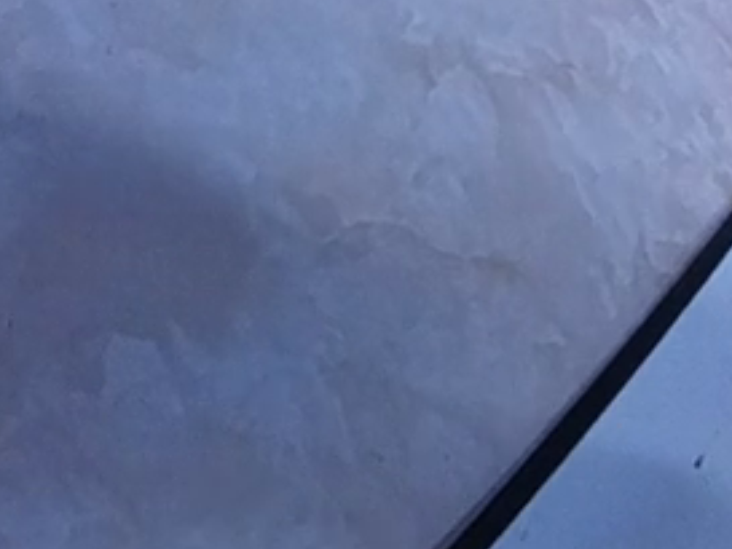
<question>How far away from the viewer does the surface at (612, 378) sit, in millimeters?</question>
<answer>250</answer>
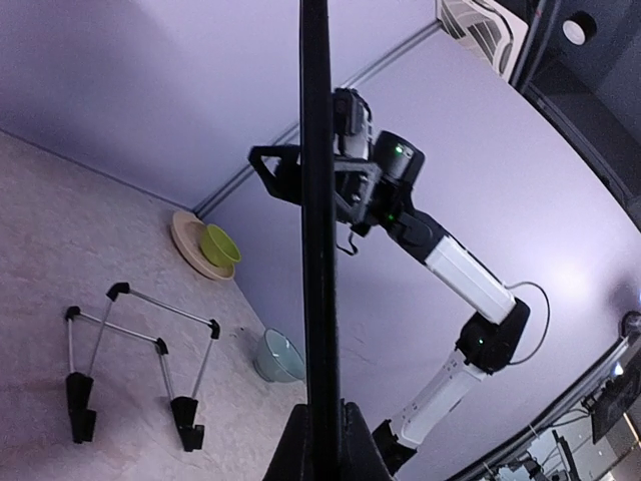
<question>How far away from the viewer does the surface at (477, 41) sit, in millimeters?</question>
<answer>2244</answer>
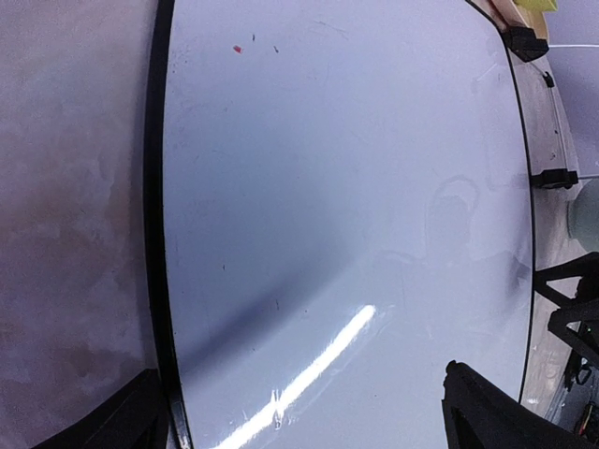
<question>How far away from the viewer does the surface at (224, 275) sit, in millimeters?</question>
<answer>109</answer>
